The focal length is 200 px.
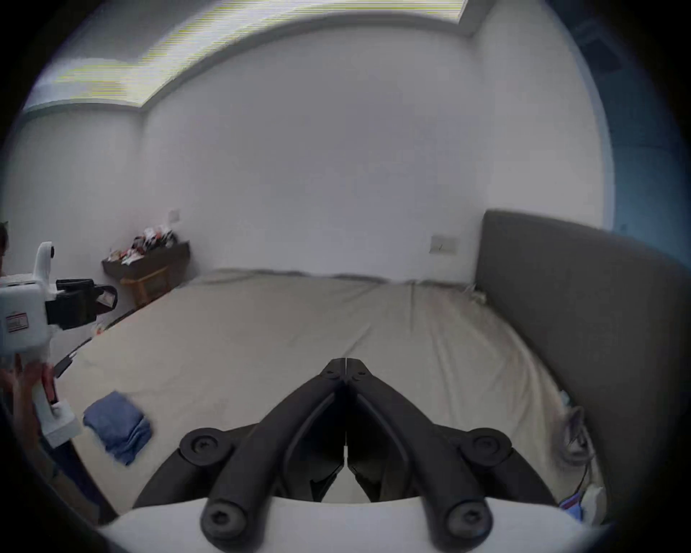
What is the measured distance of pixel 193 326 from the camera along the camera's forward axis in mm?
727

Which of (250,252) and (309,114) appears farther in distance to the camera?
(250,252)

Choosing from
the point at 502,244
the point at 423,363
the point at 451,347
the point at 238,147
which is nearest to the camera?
the point at 423,363

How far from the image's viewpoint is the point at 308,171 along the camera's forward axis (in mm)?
1145

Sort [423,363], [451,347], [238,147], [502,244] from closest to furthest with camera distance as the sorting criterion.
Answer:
[423,363], [451,347], [502,244], [238,147]

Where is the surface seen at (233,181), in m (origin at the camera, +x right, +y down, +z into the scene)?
(-0.801, -0.682, 1.223)

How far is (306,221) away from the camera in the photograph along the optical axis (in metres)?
1.259

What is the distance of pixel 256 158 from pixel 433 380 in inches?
60.06

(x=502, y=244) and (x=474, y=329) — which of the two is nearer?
(x=474, y=329)

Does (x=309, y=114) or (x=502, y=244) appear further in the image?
(x=309, y=114)

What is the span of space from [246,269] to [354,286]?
0.852m

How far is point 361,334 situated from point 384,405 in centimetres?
70.9

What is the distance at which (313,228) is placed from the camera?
1.268 metres

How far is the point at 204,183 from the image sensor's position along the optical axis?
125.1 centimetres

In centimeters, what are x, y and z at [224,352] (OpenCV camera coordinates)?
(-42.2, 26.5, 60.8)

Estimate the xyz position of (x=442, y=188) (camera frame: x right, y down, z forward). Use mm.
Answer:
(581, -529, 1059)

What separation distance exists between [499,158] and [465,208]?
43.5 centimetres

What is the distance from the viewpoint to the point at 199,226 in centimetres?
138.3

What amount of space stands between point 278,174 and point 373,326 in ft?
3.545

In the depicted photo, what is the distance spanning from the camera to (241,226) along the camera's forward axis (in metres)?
1.337

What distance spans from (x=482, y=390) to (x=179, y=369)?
37.54 inches

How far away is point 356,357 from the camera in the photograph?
63.0cm

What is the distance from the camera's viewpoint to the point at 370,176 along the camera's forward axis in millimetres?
1107
